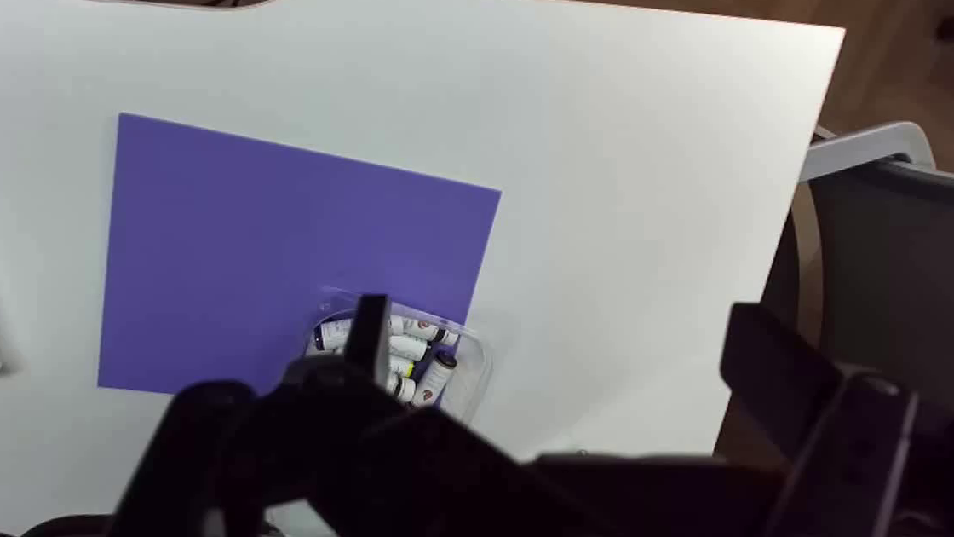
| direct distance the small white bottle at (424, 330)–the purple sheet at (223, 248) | 19.6 cm |
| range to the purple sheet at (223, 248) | 54.8 cm |
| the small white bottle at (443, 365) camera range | 61.0 cm |
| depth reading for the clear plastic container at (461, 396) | 65.8 cm |
